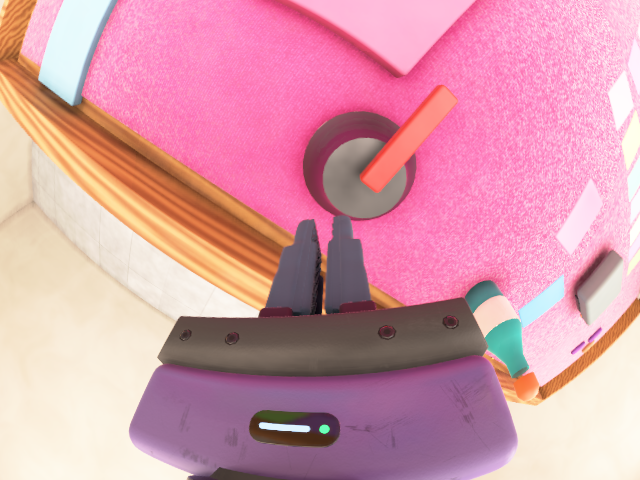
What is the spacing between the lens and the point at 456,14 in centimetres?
11.9

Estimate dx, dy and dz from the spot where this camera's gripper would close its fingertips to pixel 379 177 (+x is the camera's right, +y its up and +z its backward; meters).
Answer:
(0.038, 0.042, -0.011)

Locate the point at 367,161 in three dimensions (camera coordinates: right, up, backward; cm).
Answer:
(3.7, 6.1, -17.9)

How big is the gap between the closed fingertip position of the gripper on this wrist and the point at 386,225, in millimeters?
125

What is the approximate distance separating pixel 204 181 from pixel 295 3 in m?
0.204

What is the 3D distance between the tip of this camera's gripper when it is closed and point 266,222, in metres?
0.135

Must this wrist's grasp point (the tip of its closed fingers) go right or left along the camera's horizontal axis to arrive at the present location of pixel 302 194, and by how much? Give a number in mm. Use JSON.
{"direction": "left", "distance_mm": 22}

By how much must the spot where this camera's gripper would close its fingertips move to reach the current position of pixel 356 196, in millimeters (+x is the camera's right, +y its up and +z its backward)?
(25, 34, -41)

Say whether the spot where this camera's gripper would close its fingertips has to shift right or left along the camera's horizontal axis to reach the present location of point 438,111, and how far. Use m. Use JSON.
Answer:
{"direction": "right", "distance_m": 0.077}

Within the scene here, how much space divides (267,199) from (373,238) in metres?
0.123

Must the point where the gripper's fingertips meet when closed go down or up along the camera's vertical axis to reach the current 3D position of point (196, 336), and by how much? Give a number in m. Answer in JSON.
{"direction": "down", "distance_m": 0.032}

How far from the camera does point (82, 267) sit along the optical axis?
1256mm

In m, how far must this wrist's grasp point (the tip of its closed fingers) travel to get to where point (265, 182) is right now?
0.119

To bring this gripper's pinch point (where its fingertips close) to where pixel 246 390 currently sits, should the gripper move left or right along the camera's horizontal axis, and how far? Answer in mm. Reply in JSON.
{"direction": "left", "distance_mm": 22}

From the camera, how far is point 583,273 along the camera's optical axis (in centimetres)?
28.2

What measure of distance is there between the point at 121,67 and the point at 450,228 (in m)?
0.437

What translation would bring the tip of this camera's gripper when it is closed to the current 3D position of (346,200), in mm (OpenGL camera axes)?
(17, 30, -43)

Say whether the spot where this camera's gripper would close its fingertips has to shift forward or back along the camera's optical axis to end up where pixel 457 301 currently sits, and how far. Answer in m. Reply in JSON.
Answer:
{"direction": "back", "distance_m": 0.093}

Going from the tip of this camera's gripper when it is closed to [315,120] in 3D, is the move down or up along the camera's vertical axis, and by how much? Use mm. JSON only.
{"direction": "up", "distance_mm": 108}

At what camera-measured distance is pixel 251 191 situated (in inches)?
9.63
